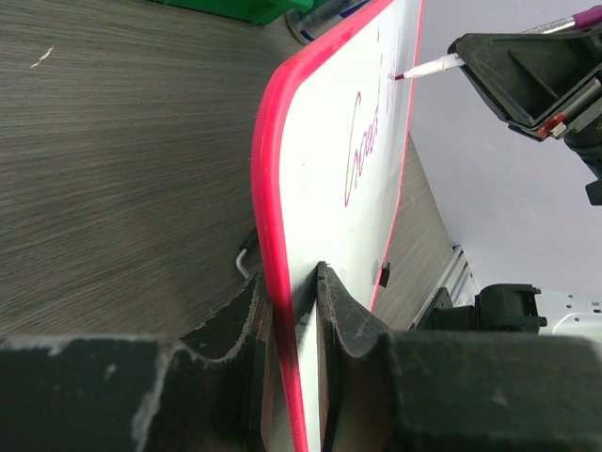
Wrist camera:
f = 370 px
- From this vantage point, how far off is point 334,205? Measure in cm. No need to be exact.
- Roughly 16 cm.
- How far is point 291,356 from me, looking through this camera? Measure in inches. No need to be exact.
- Point 291,356 sits about 5 in away.
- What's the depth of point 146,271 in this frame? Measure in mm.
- It's 248 mm away.
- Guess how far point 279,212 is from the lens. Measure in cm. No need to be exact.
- Looks like 10 cm.
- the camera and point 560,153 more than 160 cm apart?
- No
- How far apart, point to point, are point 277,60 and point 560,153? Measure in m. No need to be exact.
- ~0.56 m
